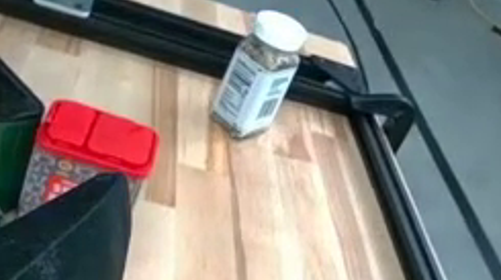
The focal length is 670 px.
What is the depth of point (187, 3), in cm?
77.1
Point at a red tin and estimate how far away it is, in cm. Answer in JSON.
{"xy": [95, 141], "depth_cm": 37.2}
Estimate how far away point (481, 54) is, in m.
4.09
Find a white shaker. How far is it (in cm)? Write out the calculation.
Position in the image: (258, 70)
Edges: (232, 136), (285, 14)
Span in the image = √((285 - 232)² + (136 - 14)²) = 133 px
Physical span ≈ 11.4 cm
Distance from the camera = focal length · physical span / span in the image = 670 · 11.4 / 133 = 57.4 cm
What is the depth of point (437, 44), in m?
3.90
